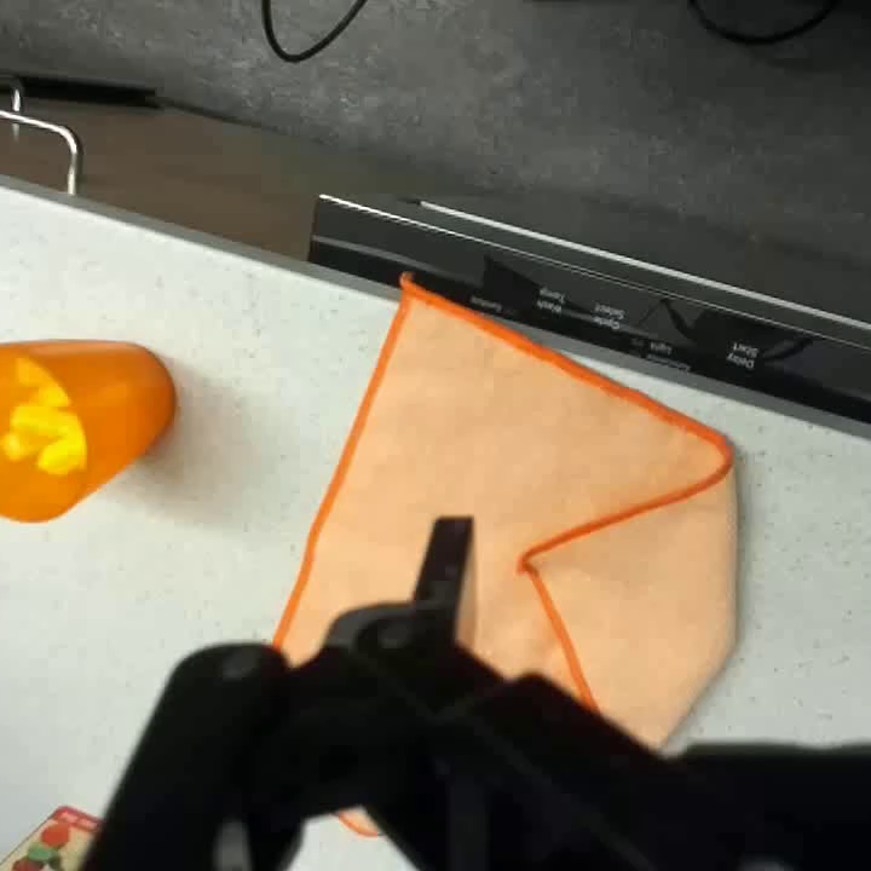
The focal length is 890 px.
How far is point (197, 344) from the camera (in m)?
0.431
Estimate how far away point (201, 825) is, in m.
0.083
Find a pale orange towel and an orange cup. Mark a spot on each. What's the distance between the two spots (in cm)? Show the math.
Pale orange towel: at (502, 439), depth ≈ 40.3 cm
Orange cup: at (110, 403), depth ≈ 38.7 cm
Offset across the image ≈ 17.1 cm
Depth offset = 40.3 - 38.7 = 1.6 cm
Straight-line distance = √(offset across the image² + depth offset²) = √(17.1² + 1.6²) = 17.2 cm
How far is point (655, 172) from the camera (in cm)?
110.8
